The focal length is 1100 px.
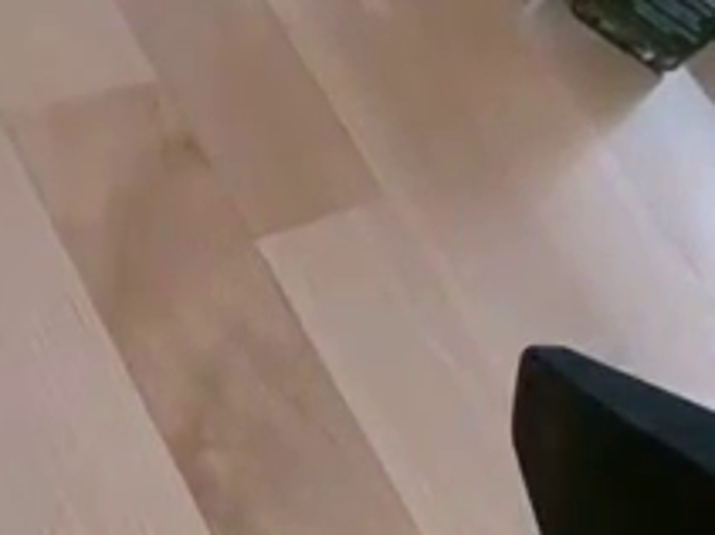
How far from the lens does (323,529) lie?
241 millimetres

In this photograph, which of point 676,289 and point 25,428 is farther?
point 676,289

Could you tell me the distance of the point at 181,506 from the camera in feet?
0.735

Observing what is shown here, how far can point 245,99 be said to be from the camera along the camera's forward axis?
0.942 feet

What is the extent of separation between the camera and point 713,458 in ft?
0.286

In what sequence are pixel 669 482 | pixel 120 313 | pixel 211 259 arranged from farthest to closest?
pixel 211 259 → pixel 120 313 → pixel 669 482

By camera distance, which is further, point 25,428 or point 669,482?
point 25,428

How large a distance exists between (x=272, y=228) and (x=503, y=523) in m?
0.087

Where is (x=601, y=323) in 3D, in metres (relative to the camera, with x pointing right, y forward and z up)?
(0.064, 0.322, -0.015)

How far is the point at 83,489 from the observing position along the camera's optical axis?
0.699 feet

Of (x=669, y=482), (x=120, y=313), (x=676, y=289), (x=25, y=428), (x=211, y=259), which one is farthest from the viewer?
(x=676, y=289)

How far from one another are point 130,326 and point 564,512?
142mm

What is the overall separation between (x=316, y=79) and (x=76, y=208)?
0.091 meters

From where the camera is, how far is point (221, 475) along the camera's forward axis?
0.233 meters

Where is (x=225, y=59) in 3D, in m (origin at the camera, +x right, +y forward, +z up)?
(-0.036, 0.290, 0.056)

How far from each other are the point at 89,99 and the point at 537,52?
0.165 meters

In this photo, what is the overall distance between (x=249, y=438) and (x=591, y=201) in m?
0.151

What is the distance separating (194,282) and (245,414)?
3.2 centimetres

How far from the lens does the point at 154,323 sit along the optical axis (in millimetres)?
240

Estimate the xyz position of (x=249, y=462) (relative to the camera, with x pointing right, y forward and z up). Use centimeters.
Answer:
(-2.4, 23.8, -4.1)

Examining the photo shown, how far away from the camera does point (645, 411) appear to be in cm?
9.6

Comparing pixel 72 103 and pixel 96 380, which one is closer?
pixel 96 380

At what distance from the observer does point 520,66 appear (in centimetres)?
36.0
